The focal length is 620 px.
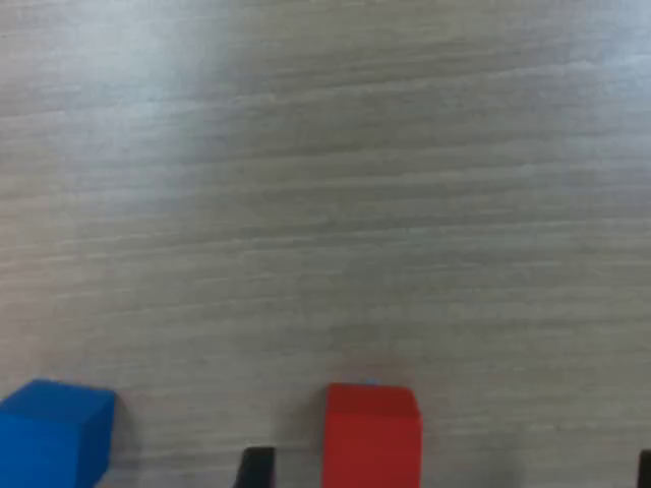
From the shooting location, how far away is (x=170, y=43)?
18.0 centimetres

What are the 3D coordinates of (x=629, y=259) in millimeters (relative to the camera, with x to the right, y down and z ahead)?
(88, 4, 181)

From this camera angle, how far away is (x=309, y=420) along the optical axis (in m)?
0.19

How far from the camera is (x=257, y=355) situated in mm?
187

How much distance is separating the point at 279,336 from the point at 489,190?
75mm

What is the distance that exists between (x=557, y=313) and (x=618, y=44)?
7.8cm

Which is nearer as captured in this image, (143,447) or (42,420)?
(42,420)

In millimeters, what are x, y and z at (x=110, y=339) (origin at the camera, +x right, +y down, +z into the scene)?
(-64, 28, 188)

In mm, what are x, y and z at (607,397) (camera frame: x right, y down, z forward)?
(83, 44, 185)

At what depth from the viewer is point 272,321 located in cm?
18.6

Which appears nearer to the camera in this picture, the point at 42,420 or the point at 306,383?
the point at 42,420

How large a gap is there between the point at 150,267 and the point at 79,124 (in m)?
0.05

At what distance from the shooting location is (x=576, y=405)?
0.18 m

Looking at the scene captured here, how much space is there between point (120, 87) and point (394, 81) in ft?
0.26

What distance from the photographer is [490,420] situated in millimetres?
186

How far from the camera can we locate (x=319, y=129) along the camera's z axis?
181 mm

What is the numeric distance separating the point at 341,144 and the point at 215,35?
0.05 meters

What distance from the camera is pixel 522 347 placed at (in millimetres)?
184

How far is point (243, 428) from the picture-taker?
18.9 centimetres
